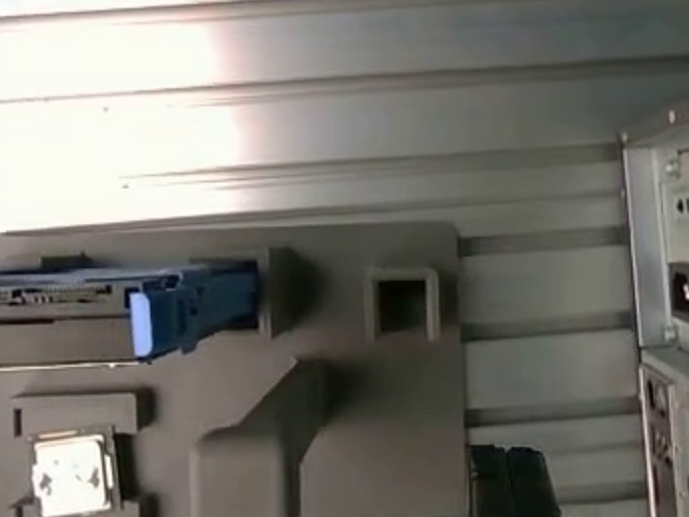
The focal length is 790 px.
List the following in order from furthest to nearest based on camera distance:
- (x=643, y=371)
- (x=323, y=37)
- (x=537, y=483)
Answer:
(x=323, y=37), (x=643, y=371), (x=537, y=483)

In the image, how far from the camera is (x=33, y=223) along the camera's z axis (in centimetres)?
39.0

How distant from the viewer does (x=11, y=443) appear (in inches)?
15.18

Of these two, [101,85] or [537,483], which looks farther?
[101,85]

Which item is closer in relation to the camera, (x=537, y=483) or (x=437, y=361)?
(x=537, y=483)

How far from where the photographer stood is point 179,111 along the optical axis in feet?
1.25

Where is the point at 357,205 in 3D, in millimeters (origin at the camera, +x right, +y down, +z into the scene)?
(7, -25, 373)

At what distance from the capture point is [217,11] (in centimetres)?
37.6

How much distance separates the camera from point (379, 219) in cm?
37.2

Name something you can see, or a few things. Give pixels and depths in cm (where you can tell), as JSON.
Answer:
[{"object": "disk", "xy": [37, 293], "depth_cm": 23.0}, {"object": "grey holder", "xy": [317, 389]}]

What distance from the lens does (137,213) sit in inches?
15.15

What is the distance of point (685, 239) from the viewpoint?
0.32m

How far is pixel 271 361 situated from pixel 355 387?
4.0 cm

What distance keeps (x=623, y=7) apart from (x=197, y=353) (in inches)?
10.10

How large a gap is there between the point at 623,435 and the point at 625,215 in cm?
10.3

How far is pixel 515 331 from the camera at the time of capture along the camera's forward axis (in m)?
0.37

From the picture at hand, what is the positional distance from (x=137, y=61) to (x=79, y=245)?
90 millimetres

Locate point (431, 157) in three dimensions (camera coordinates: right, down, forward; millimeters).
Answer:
(41, -48, 368)
